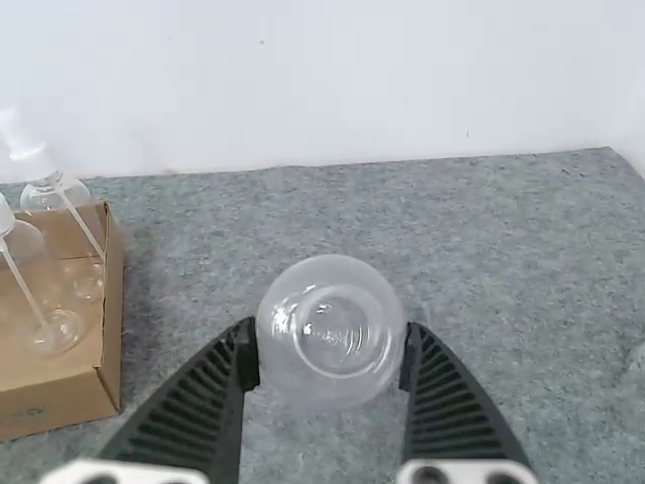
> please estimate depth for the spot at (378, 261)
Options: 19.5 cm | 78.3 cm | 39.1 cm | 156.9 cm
39.1 cm
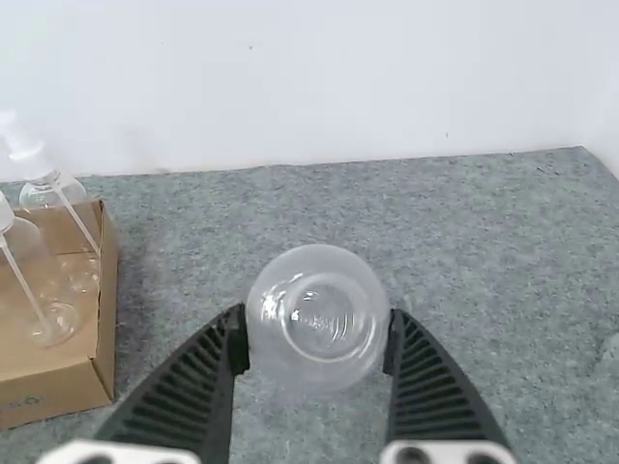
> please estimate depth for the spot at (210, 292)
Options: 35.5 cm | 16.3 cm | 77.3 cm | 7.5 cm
35.5 cm
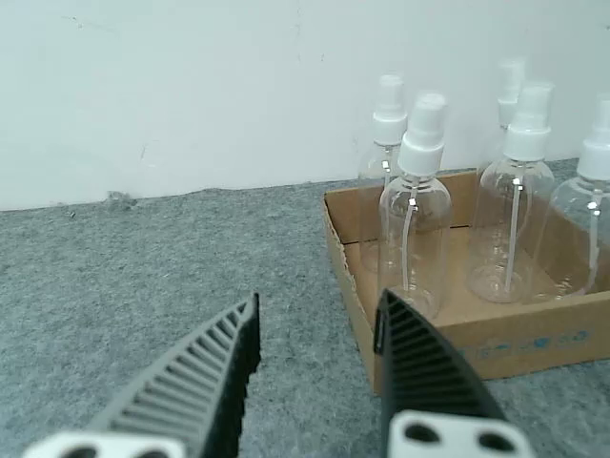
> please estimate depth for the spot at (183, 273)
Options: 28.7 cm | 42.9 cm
42.9 cm
